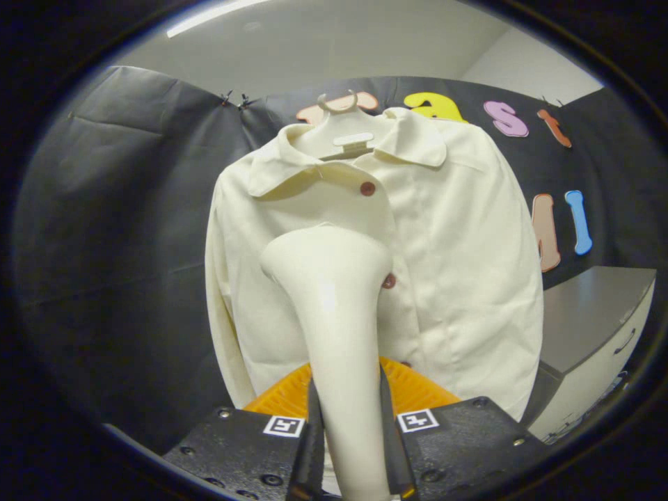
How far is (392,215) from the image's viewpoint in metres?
0.205

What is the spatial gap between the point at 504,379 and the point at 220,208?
419 millimetres

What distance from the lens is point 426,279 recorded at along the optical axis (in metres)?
0.194

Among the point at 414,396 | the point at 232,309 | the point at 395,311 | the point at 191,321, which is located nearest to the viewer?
the point at 414,396

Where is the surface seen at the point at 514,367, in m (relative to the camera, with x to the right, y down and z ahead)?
(0.205, 0.156, 0.156)

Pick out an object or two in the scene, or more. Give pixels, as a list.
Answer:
- black cloth wall (122,229)

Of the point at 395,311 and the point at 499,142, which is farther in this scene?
the point at 499,142

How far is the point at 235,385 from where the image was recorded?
21.3 centimetres

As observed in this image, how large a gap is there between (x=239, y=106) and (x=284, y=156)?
0.857 m

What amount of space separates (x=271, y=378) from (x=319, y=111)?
2.803 ft

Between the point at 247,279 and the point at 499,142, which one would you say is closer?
the point at 247,279

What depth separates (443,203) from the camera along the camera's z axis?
0.203 m

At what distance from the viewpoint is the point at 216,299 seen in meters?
0.238

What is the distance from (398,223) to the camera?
0.671 ft

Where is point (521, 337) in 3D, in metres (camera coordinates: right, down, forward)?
(0.207, 0.111, 0.164)

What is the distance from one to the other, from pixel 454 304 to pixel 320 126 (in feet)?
0.968

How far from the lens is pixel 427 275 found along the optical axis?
0.639 feet

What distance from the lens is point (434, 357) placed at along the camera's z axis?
179 millimetres
